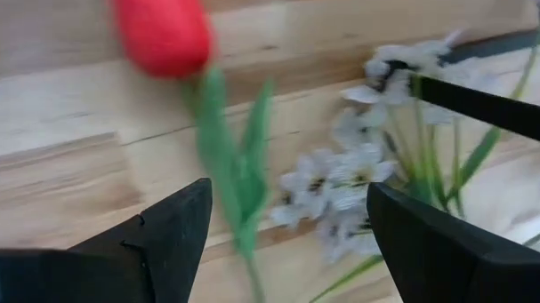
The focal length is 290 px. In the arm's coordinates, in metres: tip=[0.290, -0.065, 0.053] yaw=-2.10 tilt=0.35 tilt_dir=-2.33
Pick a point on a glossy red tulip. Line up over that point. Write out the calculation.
Glossy red tulip: pixel (162, 27)
Going straight down, the gripper lands at: (253, 141)
Error right in the image: about -0.039 m
Error up in the image: about 0.058 m
Image right, in the arm's axes = (cos(yaw), sin(yaw)) = (cos(-2.10), sin(-2.10)) = (-0.505, -0.863)
Image up, in the arm's axes = (-sin(yaw), cos(yaw)) = (0.863, -0.505)
Move = error right * image right + error up * image up = -0.039 * (-0.505, -0.863) + 0.058 * (0.863, -0.505) = (0.070, 0.004) m
New position = tip + move = (0.290, -0.065) + (0.070, 0.004) = (0.360, -0.061) m
Distance to move = sqrt(0.070^2 + 0.004^2) = 0.070 m
Already lined up (within 0.02 m)? 0.070 >= 0.02, so no
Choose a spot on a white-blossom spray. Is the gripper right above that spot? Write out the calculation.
White-blossom spray: pixel (338, 179)
Going straight down, the gripper lands at: (253, 141)
Error right in the image: about 0.036 m
Error up in the image: about -0.014 m
Image right, in the arm's axes = (cos(yaw), sin(yaw)) = (cos(-2.10), sin(-2.10)) = (-0.505, -0.863)
Image up, in the arm's axes = (-sin(yaw), cos(yaw)) = (0.863, -0.505)
Move = error right * image right + error up * image up = 0.036 * (-0.505, -0.863) + (-0.014) * (0.863, -0.505) = (-0.030, -0.024) m
New position = tip + move = (0.290, -0.065) + (-0.030, -0.024) = (0.260, -0.089) m
Distance to move = sqrt((-0.030)^2 + (-0.024)^2) = 0.038 m
Lined up (within 0.02 m)? 0.038 >= 0.02, so no
